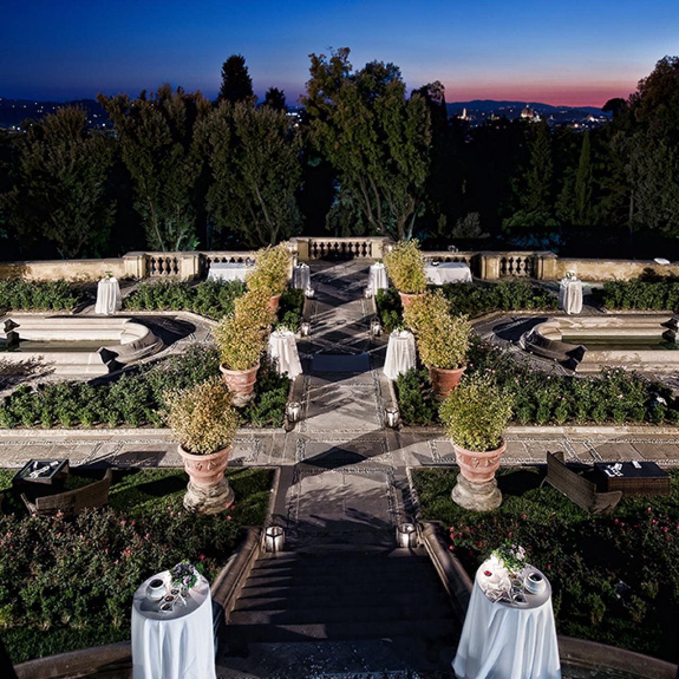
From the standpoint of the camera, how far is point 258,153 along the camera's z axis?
30641 mm

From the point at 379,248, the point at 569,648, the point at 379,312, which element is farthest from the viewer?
the point at 379,248

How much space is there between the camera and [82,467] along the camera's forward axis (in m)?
12.4

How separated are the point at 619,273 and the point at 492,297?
589 cm

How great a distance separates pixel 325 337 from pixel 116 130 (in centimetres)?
1643

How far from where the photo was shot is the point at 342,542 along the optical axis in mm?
10414

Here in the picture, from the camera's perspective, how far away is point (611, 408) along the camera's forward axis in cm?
1420

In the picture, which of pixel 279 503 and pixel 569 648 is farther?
pixel 279 503

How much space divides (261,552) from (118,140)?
24.4m

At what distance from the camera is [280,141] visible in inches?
1208

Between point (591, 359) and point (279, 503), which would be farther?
point (591, 359)

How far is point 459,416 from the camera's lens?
10930 millimetres

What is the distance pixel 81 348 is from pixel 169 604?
12824 mm

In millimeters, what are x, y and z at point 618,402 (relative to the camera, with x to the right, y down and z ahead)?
(5624, 1279, 14258)

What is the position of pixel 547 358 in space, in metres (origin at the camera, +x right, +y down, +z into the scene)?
(5.15, 0.48, 17.47)

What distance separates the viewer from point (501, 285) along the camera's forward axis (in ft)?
70.8

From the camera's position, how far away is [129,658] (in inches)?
300

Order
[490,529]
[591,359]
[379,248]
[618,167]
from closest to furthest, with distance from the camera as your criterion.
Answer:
[490,529], [591,359], [379,248], [618,167]

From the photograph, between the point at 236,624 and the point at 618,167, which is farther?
the point at 618,167

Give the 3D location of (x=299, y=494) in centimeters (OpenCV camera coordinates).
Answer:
(-66, 257, 1175)

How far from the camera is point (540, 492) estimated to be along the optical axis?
11.5m

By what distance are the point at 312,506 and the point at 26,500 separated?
4.32 metres

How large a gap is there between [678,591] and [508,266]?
17.0 metres
